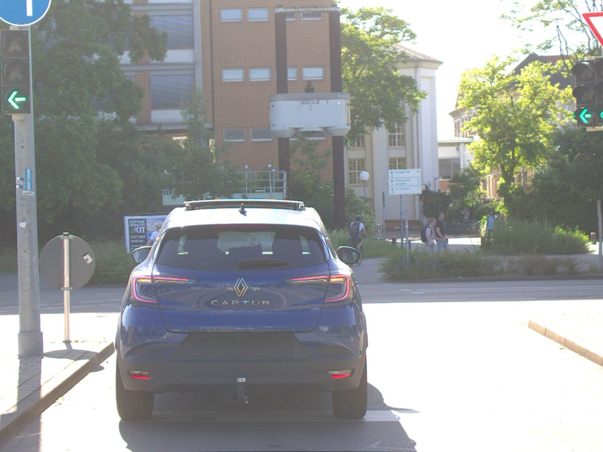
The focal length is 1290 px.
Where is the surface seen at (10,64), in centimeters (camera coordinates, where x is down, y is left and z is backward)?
(-626, 1138, -5033)

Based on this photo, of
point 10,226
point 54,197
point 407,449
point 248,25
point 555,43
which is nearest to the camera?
point 407,449

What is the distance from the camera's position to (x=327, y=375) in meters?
8.49

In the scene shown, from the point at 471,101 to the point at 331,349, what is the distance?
7085 centimetres

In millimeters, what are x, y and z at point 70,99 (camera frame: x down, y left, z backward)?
(-5070, 9298, -51896)

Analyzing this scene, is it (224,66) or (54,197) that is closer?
(54,197)

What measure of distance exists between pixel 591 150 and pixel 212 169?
452 inches

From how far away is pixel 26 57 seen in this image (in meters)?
50.7

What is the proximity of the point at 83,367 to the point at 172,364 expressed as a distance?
3.60m

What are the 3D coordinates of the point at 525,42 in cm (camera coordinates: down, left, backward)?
(-1015, -1250, -7207)

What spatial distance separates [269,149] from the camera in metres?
78.3

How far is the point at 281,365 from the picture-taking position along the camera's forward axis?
8512mm

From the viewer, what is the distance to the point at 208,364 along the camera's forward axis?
8479 millimetres

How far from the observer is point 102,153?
5172cm

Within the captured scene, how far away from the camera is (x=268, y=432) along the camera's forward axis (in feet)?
29.2

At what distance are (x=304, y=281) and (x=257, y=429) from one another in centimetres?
120

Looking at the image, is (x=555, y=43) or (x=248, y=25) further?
(x=248, y=25)

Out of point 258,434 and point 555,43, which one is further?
point 555,43

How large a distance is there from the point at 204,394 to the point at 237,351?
36 cm

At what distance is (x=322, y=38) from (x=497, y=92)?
437 inches

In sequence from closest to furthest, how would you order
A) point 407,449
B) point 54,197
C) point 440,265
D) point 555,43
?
point 407,449 → point 440,265 → point 54,197 → point 555,43

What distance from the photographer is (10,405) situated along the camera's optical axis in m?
9.34

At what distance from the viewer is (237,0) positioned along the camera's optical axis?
7814 cm
